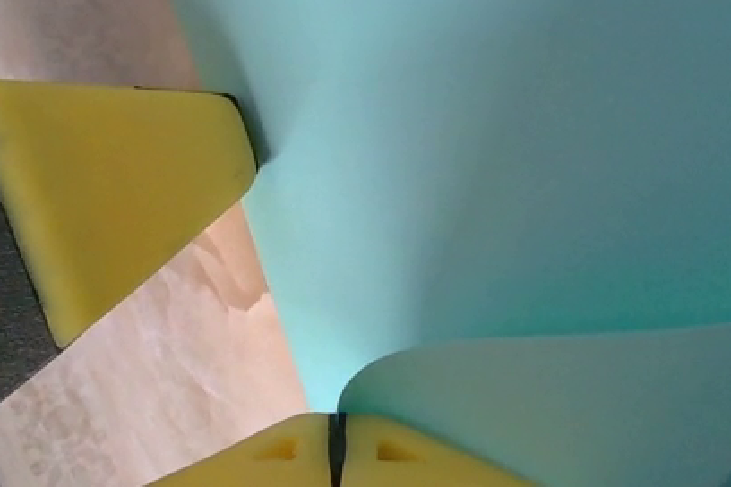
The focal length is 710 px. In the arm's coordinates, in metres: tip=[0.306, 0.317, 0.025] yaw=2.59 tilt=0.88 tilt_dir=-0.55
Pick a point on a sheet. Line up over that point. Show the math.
Sheet: pixel (534, 18)
Spot straight below the gripper: (380, 426)
Error right in the picture: about 0.012 m
Error up in the picture: about 0.058 m
Picture right, in the arm's axes = (cos(yaw), sin(yaw)) = (cos(2.59), sin(2.59)) = (-0.852, 0.524)
Picture up, in the arm's axes = (-sin(yaw), cos(yaw)) = (-0.524, -0.852)
Move = error right * picture right + error up * picture up = 0.012 * (-0.852, 0.524) + 0.058 * (-0.524, -0.852) = (-0.041, -0.043) m
Target = tip + move = (0.306, 0.317) + (-0.041, -0.043) = (0.265, 0.274) m
Distance to move = sqrt((-0.041)^2 + (-0.043)^2) = 0.059 m
Lined up before the move (within 0.02 m)? 0.059 >= 0.02, so no
